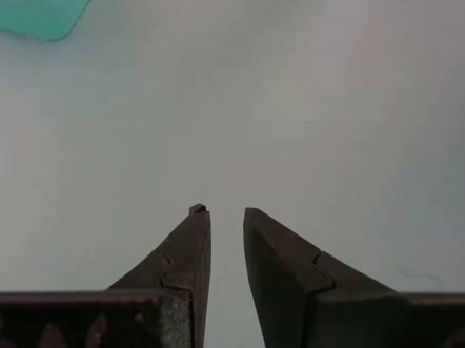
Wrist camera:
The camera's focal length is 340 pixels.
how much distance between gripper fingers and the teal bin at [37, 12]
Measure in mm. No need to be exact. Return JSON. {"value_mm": 309}
